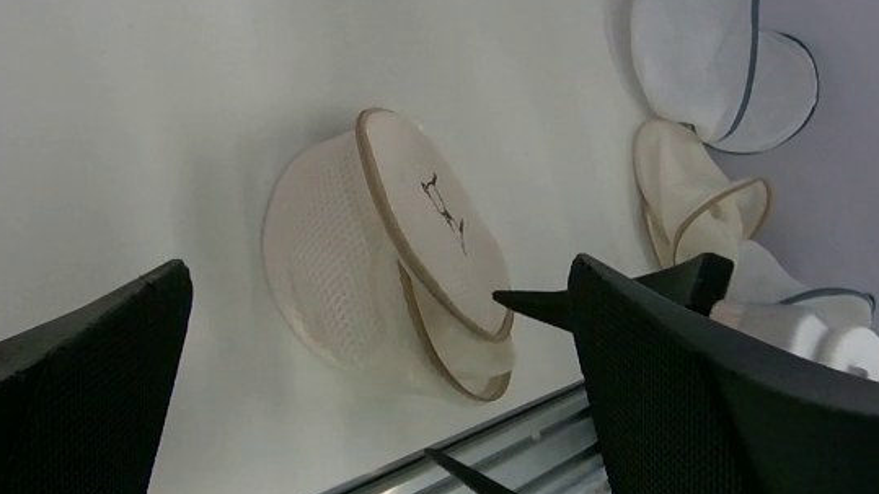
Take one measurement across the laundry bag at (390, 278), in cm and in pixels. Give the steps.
True size ≈ 14.6 cm
Edges: (296, 335), (482, 223)
Size in pixels = sqrt((482 - 296)^2 + (335 - 223)^2) = 217 px
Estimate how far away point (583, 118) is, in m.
0.642
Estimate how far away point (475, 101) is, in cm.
54.8
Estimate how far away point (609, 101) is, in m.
0.681
